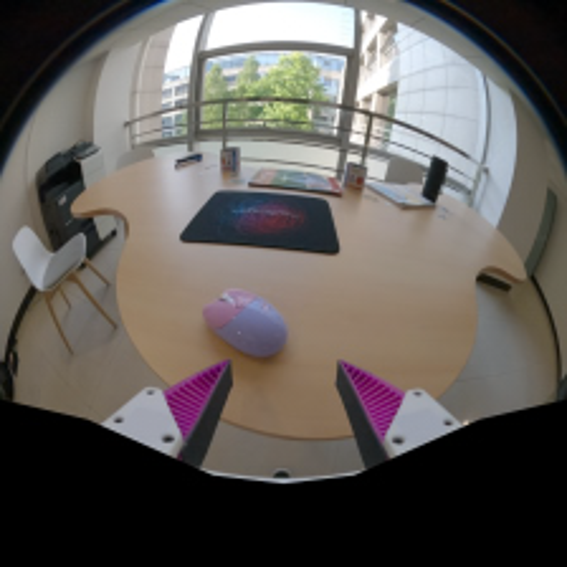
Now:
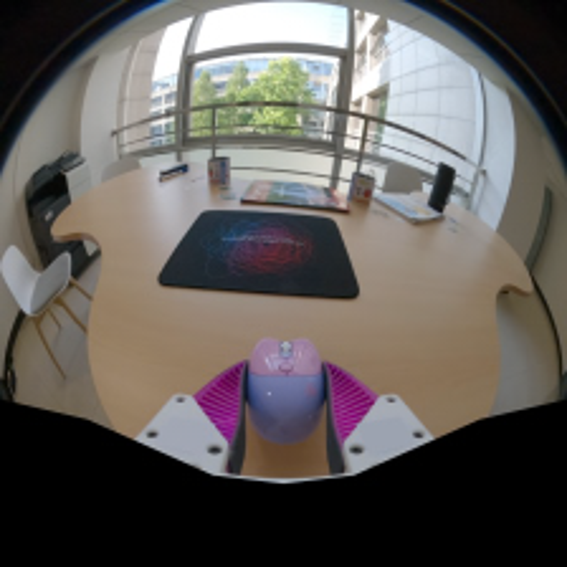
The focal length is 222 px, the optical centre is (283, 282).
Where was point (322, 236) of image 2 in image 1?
[315, 212]
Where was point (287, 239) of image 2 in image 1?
[285, 212]
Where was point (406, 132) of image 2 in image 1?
[411, 130]
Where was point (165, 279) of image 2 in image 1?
[186, 237]
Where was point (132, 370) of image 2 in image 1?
[155, 296]
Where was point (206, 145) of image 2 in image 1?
[217, 137]
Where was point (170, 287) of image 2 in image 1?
[191, 242]
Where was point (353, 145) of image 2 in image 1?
[358, 140]
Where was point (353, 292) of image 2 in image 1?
[333, 248]
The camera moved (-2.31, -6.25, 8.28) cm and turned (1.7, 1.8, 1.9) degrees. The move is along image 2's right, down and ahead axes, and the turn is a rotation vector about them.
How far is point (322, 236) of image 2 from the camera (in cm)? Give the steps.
Match in image 1: (315, 212)
Lens distortion: small
With the camera's turn undone = (315, 212) rotated by (-1.7, -1.8, -1.9) degrees = (305, 219)
Disparity in x = 305 − 322 = -17 px
Pixels from centre = 305 − 283 = 22 px
Depth = (focal length × move right − pixels from centre × move ahead) / disparity = (222 × (-2.31) − 22 × 8.28) / (-17) = (-512.82 − 182.16) / (-17) = -694.98 / (-17) = 40.9 cm
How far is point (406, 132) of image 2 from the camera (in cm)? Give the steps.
Match in image 1: (411, 130)
Lens distortion: too large to triangulate
Estimated depth ≈ 134.3 cm
